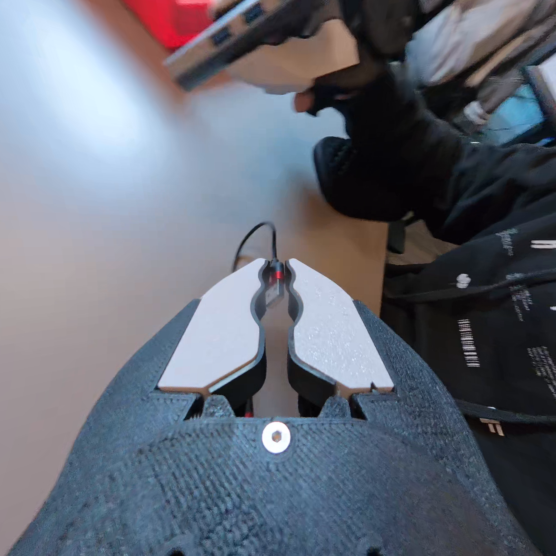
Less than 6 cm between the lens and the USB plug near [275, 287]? no
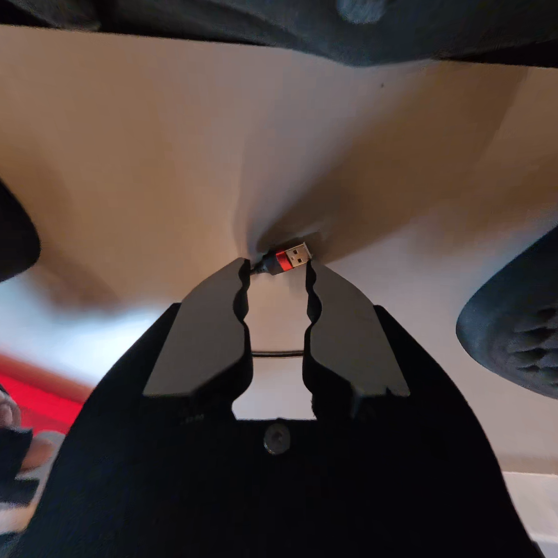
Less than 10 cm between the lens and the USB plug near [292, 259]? no
